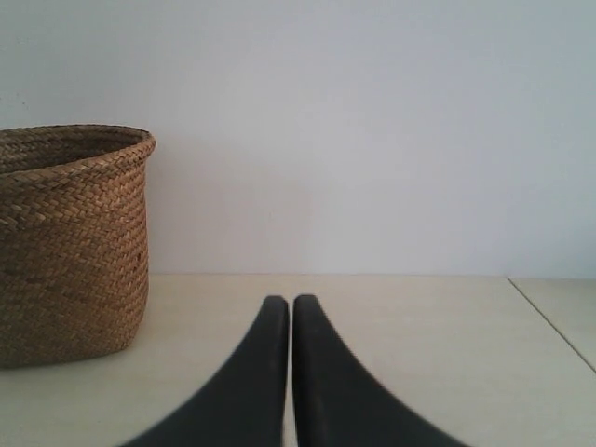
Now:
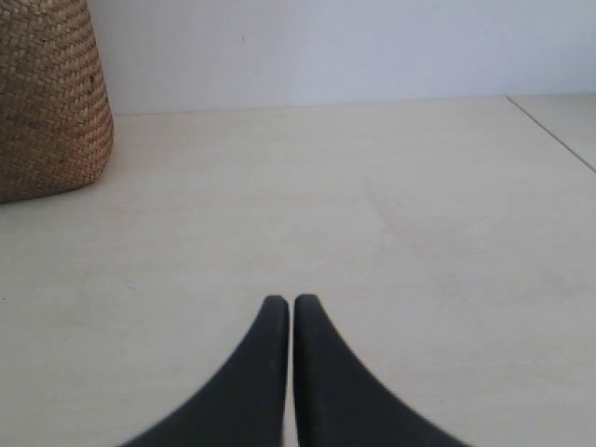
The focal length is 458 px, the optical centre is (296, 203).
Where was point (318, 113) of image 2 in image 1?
[333, 283]
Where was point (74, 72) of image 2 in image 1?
[126, 253]
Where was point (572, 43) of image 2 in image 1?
[563, 235]
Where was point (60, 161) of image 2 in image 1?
[100, 331]
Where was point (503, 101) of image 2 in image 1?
[504, 282]
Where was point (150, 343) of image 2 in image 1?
out of view
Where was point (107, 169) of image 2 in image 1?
[137, 334]
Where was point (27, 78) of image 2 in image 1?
[87, 262]
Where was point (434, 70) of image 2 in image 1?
[439, 251]
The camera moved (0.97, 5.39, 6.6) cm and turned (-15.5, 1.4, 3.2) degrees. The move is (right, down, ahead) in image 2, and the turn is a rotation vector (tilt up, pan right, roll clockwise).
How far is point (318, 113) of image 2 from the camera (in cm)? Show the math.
In image 1: (333, 283)
Lens distortion: small
Without the rotation = (333, 283) rotated by (15.5, -1.4, -3.2) degrees = (322, 156)
Shift in y = 156 - 113 = 43 px
Pixels from centre = 156 - 203 = -47 px
Depth = (focal length * move down - pixels from centre * move ahead) / shift = (458 * 5.39 - (-47) * 6.6) / 43 = (2468.62 - (-310.2)) / 43 = 2778.82 / 43 = 64.6 cm
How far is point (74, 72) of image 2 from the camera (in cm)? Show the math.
In image 1: (126, 253)
Lens distortion: small
Without the rotation = (126, 253) rotated by (15.5, -1.4, -3.2) degrees = (112, 138)
Shift in y = 138 - 72 = 66 px
Pixels from centre = 138 - 203 = -65 px
Depth = (focal length * move down - pixels from centre * move ahead) / shift = (458 * 5.39 - (-65) * 6.6) / 66 = (2468.62 - (-429)) / 66 = 2897.62 / 66 = 43.9 cm
